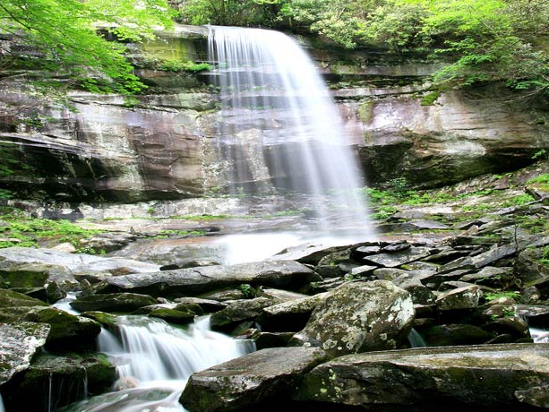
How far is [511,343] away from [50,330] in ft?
13.4

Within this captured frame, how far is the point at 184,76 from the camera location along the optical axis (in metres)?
18.5

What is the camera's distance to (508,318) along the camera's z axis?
15.0 feet

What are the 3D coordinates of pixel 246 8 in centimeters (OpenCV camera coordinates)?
(-110, -836, 2066)

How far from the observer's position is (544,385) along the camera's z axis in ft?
9.14

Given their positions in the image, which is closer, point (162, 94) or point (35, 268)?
point (35, 268)

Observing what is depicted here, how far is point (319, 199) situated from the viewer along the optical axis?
1755 centimetres

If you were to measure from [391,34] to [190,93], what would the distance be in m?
8.05

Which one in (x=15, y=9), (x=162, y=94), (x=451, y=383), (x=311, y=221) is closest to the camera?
(x=451, y=383)

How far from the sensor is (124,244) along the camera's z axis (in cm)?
1188

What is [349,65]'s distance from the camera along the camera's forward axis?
62.8ft

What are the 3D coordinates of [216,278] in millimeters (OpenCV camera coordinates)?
(-810, 1038, 7083)

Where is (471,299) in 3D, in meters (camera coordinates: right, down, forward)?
(2.06, 0.98, 4.79)

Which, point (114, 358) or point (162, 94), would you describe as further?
point (162, 94)

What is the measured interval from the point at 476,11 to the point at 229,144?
9558 millimetres

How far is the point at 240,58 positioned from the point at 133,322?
50.2 feet

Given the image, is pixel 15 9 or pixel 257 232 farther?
pixel 257 232

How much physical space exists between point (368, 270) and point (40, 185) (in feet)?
40.7

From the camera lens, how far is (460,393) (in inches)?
121

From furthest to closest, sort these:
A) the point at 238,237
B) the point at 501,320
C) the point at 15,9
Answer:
the point at 238,237, the point at 15,9, the point at 501,320

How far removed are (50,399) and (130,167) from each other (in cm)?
1319

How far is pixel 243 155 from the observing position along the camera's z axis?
1773cm

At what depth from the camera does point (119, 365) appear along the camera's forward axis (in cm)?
482
